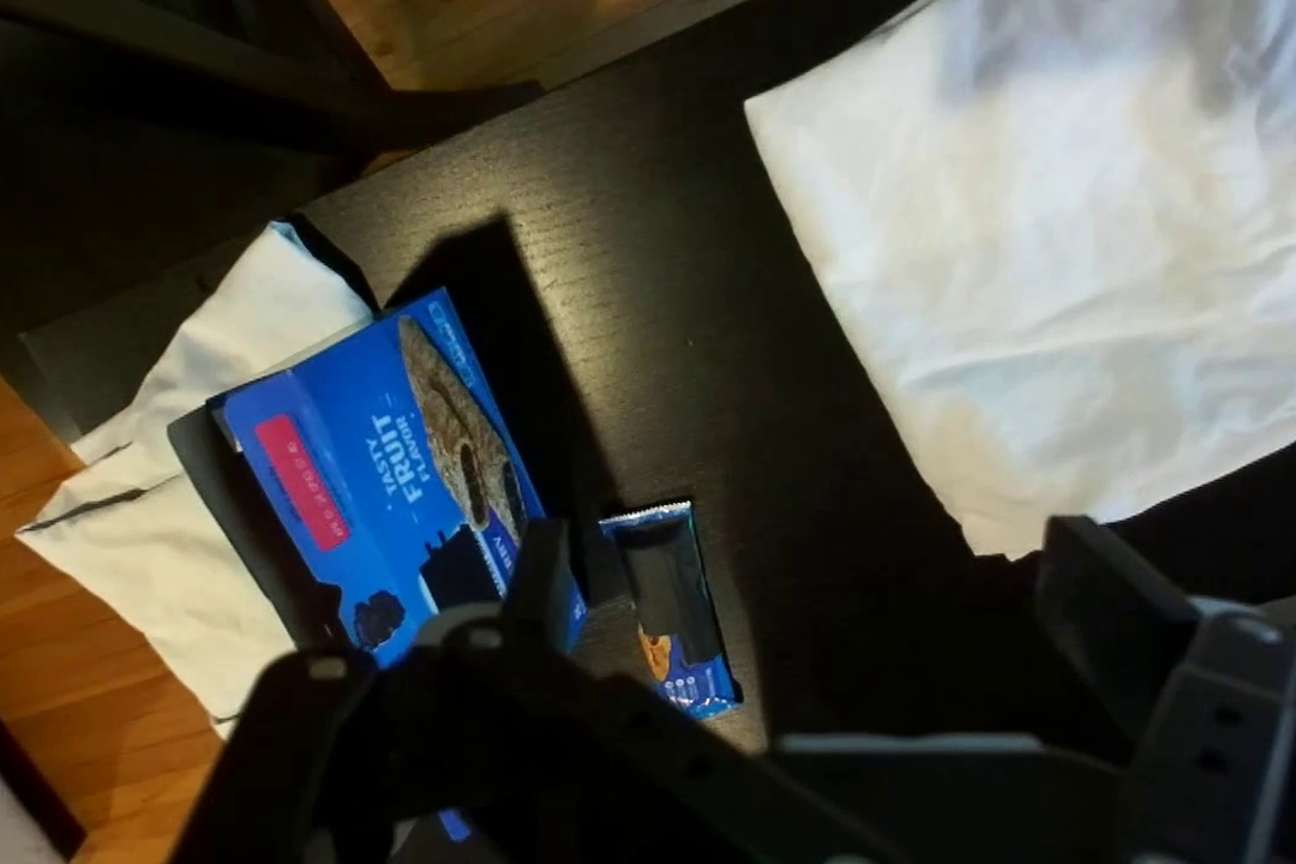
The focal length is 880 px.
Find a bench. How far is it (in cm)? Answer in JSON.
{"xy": [699, 329], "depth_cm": 43.9}
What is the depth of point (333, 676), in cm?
10.5
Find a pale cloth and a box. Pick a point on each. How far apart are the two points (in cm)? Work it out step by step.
Pale cloth: pixel (175, 575), depth ≈ 50.2 cm
Box: pixel (388, 457), depth ≈ 35.4 cm
Gap across the image ≈ 17.8 cm
Depth gap = 50.2 − 35.4 = 14.8 cm
Straight-line distance = √(gap across the image² + depth gap²) = √(17.8² + 14.8²) = 23.1 cm
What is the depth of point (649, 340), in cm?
44.5
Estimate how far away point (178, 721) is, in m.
1.499
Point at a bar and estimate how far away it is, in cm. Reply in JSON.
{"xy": [672, 605], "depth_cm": 50.2}
